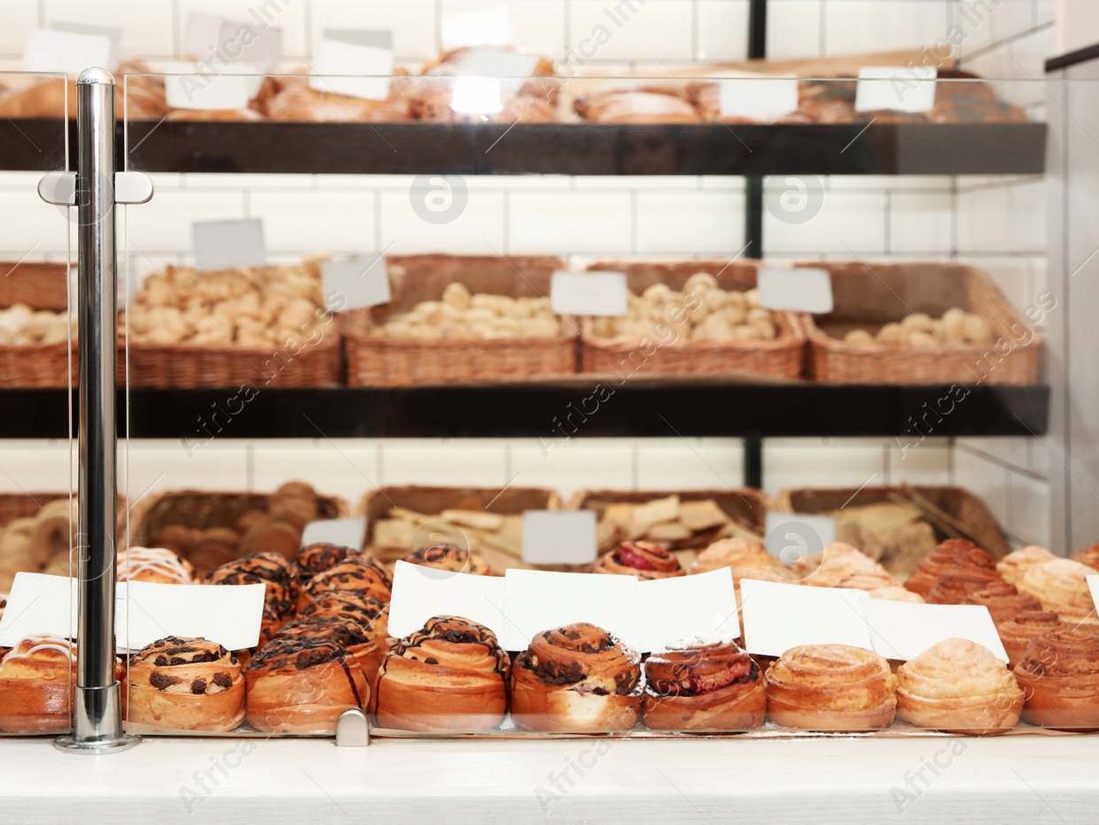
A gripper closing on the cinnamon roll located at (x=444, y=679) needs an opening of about 0.094m.
